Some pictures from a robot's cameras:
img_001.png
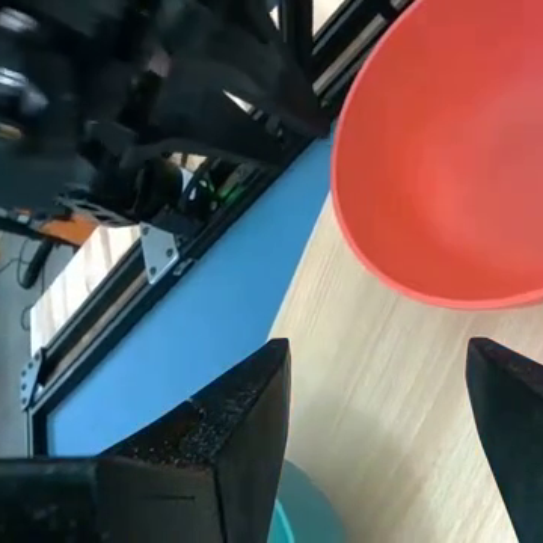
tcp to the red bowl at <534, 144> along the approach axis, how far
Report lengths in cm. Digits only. 13.8
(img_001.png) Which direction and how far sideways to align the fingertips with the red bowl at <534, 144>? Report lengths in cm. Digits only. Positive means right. 8.3
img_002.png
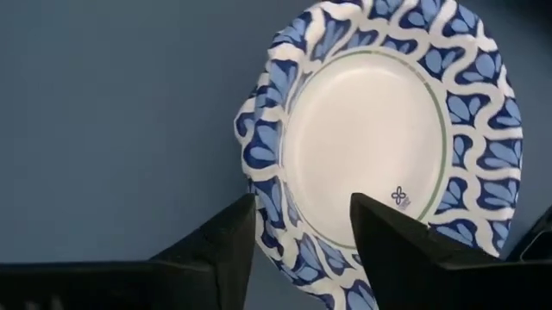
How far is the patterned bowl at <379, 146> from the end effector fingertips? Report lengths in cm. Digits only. 9.7
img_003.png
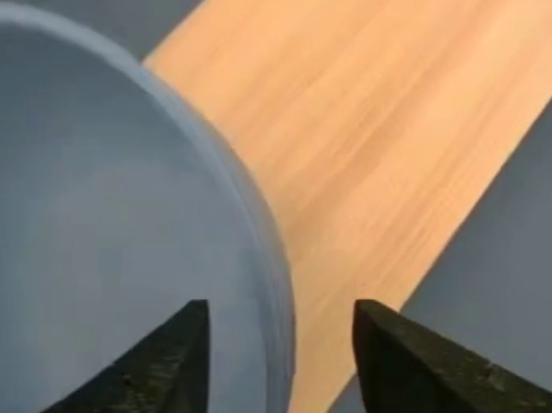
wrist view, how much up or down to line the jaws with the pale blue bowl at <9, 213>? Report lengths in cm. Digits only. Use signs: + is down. -0.1
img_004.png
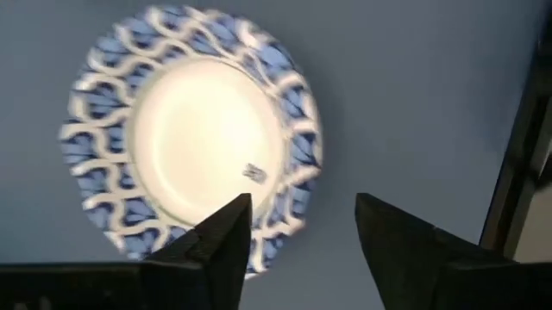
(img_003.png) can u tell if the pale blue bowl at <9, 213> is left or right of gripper left
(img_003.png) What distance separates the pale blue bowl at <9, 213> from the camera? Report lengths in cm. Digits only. 17.8
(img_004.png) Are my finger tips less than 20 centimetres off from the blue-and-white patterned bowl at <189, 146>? yep
